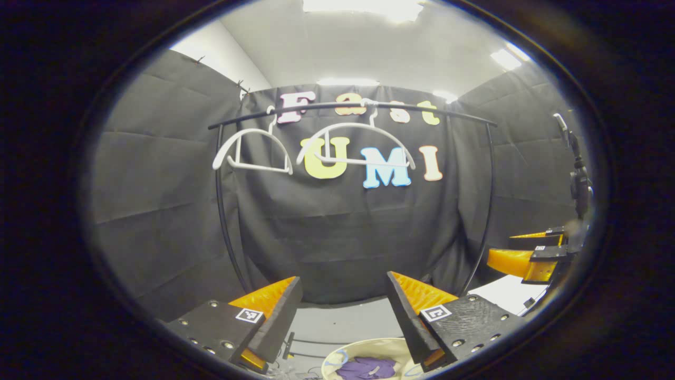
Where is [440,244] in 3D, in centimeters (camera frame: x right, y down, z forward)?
(79.7, 46.3, 107.2)

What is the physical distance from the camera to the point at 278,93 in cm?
110.3

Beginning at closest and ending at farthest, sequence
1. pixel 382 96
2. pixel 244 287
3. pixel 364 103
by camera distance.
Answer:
1. pixel 364 103
2. pixel 244 287
3. pixel 382 96

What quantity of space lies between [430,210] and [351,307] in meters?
1.05

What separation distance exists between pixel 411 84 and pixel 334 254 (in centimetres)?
330.2

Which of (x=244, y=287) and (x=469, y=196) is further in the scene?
(x=469, y=196)

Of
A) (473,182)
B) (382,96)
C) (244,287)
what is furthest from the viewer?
(382,96)

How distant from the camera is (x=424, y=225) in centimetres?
106.5

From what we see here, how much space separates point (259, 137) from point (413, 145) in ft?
3.62

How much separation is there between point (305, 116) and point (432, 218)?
123.9cm

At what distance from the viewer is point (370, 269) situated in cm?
105.7

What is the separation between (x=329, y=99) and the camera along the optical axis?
3.651 ft

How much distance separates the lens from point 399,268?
3.555 ft

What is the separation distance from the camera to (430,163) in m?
1.04

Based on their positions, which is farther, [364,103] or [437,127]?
[437,127]

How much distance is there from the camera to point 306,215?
40.66 inches

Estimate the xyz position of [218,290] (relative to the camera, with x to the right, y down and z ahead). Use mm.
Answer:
(-736, 691, 664)

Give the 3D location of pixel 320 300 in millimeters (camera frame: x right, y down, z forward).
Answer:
(-135, 956, 1058)

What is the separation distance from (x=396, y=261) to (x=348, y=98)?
1.43 meters

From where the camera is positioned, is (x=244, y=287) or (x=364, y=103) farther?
(x=244, y=287)

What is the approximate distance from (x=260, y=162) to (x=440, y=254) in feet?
5.19

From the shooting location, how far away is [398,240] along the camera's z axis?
1061mm

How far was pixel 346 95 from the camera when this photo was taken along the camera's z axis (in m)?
1.11
